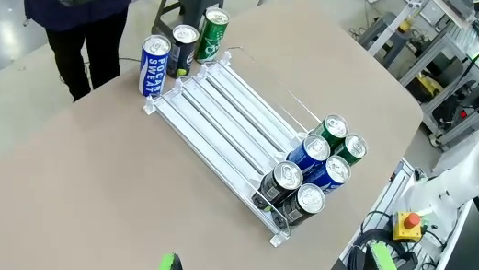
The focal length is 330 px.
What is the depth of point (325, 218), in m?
0.684
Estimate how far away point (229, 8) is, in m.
2.257
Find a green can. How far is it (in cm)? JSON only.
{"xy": [217, 18], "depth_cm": 64.1}
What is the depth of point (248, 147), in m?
0.685
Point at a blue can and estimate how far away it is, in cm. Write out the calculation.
Pixel: (313, 150)
Edges: (299, 165), (325, 139)
Apparent span = √((325 − 299)² + (165 − 139)²) = 37 px
True span ≈ 6.5 cm
Distance = focal length × true span / apparent span = 330 × 6.5 / 37 = 58.0 cm
